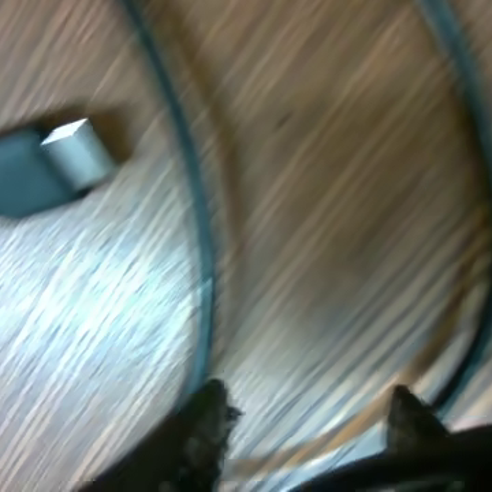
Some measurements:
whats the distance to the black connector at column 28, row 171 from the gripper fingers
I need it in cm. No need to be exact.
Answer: ~9 centimeters
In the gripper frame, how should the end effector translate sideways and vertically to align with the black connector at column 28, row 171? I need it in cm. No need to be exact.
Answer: left by 7 centimeters; up by 4 centimeters
